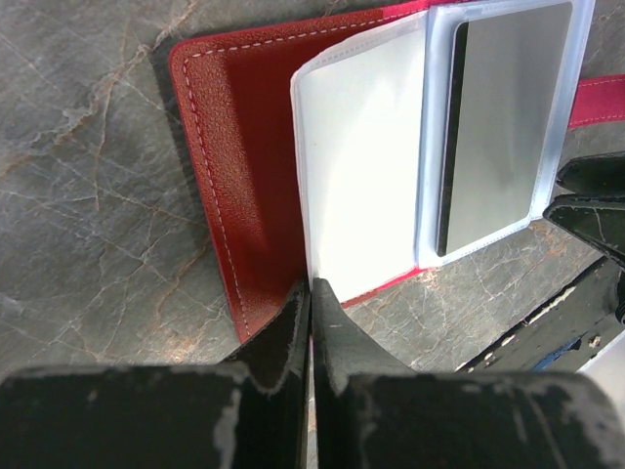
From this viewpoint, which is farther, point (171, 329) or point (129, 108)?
point (171, 329)

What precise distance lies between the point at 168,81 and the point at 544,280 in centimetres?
23.5

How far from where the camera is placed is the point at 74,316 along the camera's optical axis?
0.387 ft

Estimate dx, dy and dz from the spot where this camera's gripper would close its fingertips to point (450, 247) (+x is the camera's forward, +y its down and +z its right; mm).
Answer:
(21, -14, 57)

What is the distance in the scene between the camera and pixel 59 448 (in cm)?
3.0

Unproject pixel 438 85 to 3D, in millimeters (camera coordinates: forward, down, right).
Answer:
(133, -47, 40)

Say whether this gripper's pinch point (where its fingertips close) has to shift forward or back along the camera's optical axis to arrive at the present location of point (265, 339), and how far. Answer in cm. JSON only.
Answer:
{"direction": "back", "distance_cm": 5.8}

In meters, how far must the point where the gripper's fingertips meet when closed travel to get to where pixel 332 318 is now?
0.045

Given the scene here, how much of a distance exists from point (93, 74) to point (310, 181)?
63 millimetres

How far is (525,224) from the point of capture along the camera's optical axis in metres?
0.189

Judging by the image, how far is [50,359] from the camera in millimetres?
120

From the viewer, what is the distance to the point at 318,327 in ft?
0.322

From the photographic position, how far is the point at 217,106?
0.109 m

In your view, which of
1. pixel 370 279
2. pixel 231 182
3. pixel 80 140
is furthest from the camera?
pixel 370 279

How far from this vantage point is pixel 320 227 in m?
0.140

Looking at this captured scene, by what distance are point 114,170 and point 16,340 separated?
0.054 meters

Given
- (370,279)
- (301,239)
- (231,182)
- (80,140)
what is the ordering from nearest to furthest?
(80,140), (231,182), (301,239), (370,279)

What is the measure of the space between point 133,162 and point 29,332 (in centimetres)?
5.5

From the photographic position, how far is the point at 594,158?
162mm

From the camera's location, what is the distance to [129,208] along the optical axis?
0.367 ft

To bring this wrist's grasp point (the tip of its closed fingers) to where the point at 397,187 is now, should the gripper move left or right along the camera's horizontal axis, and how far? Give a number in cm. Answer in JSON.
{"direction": "right", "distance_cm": 3.1}

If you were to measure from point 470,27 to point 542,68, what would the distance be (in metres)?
0.042

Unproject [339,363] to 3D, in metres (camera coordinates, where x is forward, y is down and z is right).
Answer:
(0.077, 0.024, 0.005)

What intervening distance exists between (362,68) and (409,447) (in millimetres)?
111

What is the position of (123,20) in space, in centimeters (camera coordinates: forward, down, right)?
(9.3, -4.7, -4.2)

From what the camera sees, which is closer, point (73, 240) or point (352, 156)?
point (73, 240)

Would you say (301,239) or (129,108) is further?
(301,239)
